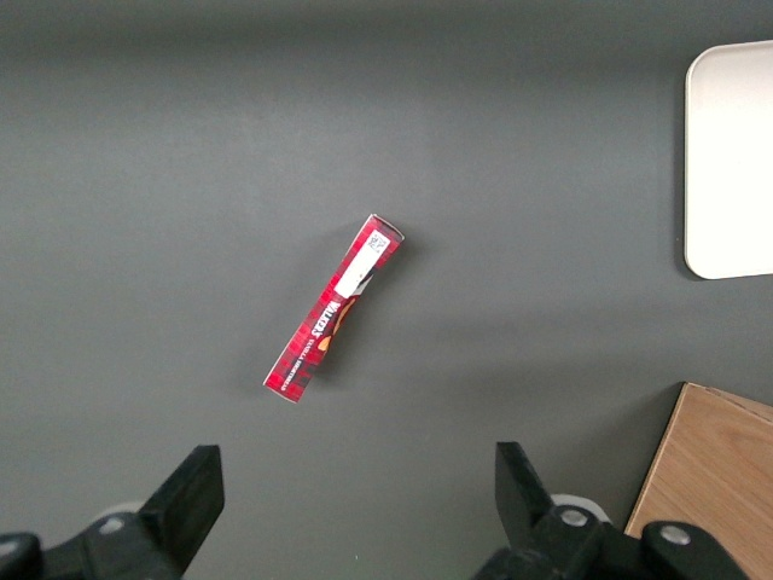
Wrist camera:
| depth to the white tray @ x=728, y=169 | 0.543 metres |
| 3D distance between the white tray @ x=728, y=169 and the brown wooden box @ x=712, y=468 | 0.339 metres |
